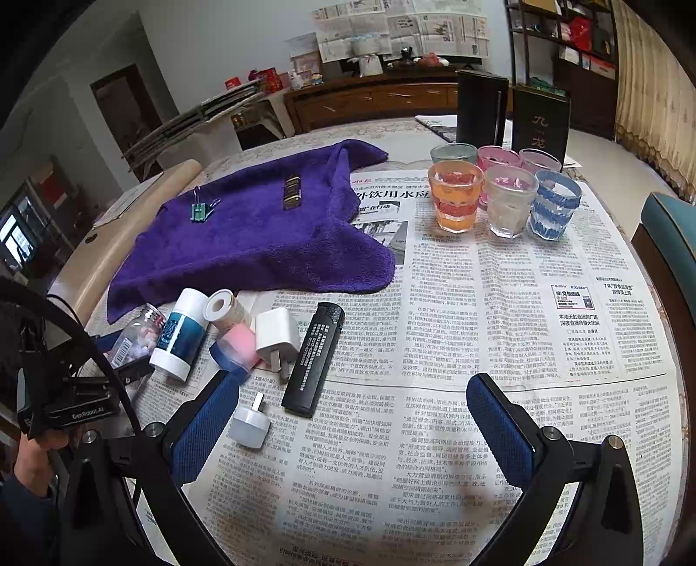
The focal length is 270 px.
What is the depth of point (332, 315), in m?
0.18
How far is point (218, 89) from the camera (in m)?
1.81
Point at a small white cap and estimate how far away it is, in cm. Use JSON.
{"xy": [172, 364], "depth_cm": 16.7}
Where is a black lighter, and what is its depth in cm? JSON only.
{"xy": [314, 358], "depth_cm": 16.7}
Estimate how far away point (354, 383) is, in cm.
16.2
